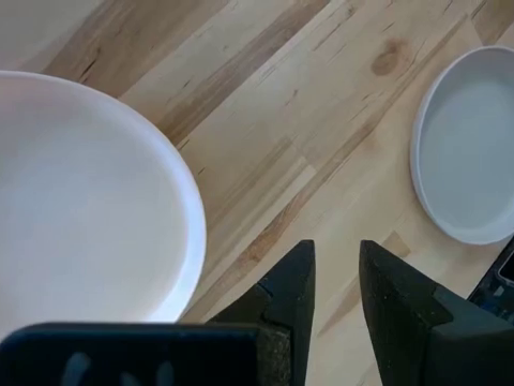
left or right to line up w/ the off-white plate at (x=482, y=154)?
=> Right.
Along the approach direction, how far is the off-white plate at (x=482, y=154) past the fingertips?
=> 25 cm.
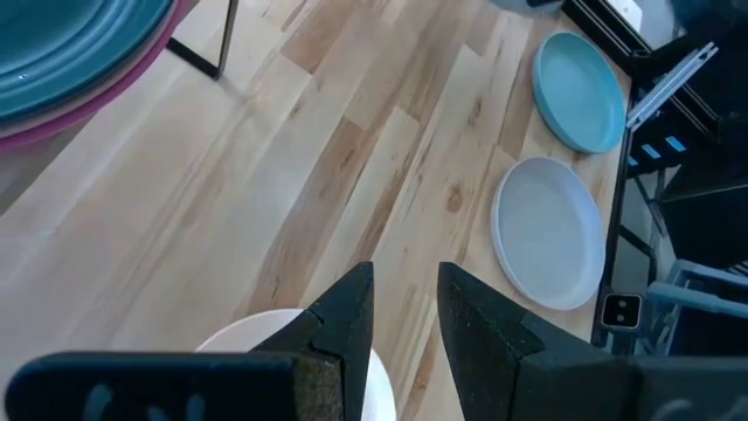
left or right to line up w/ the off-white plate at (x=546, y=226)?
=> Right.
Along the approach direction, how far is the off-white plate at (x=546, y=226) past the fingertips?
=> 35 cm.
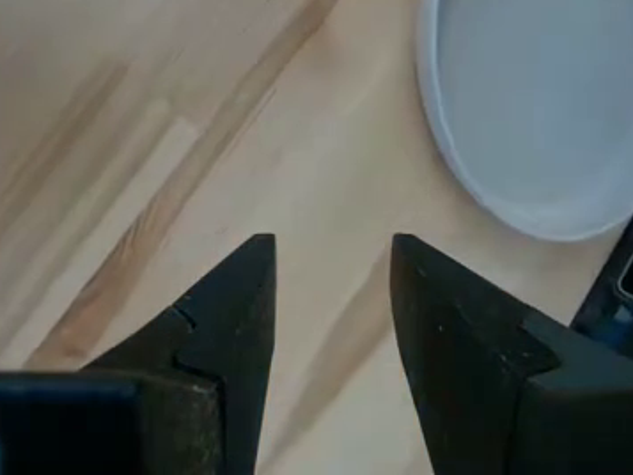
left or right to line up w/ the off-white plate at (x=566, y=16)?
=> Right.
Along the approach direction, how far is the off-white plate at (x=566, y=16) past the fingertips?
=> 18 cm.
